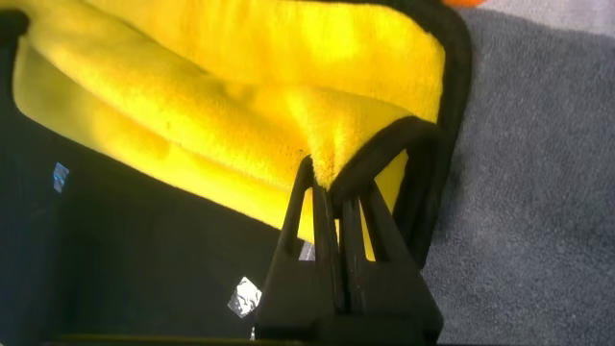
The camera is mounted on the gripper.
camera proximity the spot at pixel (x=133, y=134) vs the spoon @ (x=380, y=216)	No spoon in this image.
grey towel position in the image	(x=538, y=183)
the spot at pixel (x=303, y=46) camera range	165 millimeters.
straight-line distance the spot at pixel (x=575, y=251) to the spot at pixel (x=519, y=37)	98 millimeters.
